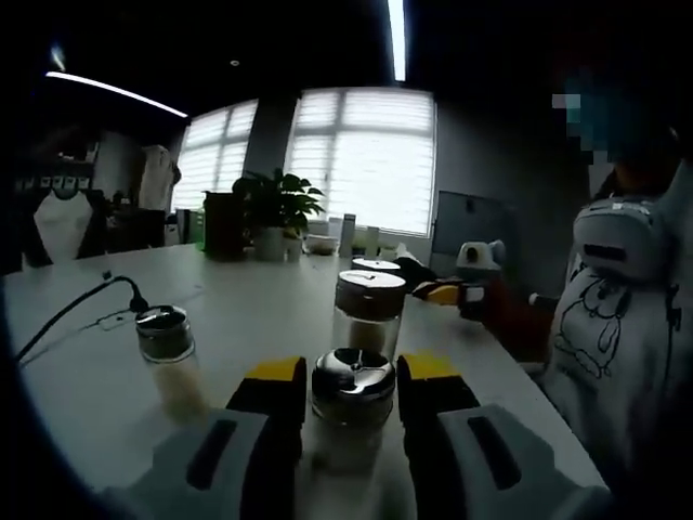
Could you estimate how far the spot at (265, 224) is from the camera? ~85.9 cm.
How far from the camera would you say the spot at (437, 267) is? ~210.4 cm.
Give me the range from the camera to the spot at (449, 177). ~219.2 cm.
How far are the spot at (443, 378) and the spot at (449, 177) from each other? ~251.5 cm.
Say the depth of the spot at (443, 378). ~7.4 cm.
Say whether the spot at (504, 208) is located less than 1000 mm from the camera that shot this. No.
